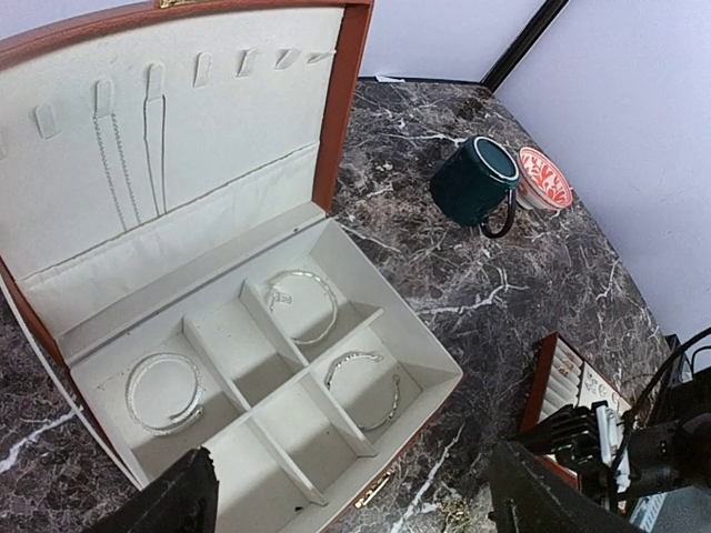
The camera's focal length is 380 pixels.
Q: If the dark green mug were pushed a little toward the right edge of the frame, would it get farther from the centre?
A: Yes
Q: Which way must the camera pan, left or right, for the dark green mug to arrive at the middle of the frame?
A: Right
